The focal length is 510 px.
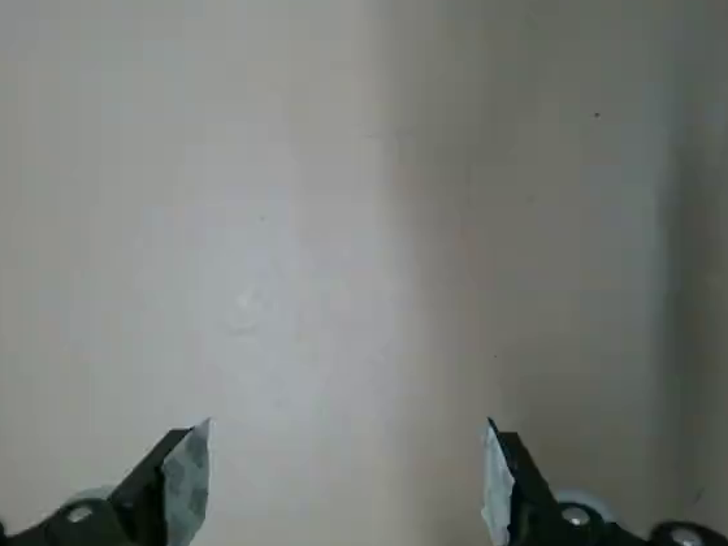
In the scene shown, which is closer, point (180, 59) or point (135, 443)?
point (180, 59)

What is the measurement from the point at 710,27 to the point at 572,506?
469mm

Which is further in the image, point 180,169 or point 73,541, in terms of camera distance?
point 180,169

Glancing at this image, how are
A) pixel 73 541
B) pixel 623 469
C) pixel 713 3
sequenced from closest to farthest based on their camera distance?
pixel 73 541 < pixel 713 3 < pixel 623 469

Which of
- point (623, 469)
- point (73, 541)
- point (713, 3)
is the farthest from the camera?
point (623, 469)

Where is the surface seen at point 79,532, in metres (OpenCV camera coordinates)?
(-0.052, 0.048, 0.093)

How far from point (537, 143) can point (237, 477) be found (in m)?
0.43

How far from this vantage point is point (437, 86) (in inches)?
16.74

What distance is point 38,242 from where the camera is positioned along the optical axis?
46.4 cm

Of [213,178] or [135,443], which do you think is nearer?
[213,178]

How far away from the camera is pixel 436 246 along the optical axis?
1.497ft

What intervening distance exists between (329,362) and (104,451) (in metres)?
0.25

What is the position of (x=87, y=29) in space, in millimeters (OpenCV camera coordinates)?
(-230, -203, 422)

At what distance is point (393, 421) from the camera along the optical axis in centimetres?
49.7

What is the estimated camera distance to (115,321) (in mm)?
480

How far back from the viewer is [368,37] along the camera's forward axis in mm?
418

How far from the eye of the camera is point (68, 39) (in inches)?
16.70

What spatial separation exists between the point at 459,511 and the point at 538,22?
469 mm

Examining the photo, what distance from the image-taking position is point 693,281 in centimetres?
45.7

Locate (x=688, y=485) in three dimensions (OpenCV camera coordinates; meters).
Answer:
(0.333, 0.218, 0.505)

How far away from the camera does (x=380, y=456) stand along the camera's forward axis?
0.51 meters

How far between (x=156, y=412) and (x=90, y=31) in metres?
0.35

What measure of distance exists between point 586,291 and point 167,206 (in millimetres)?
391
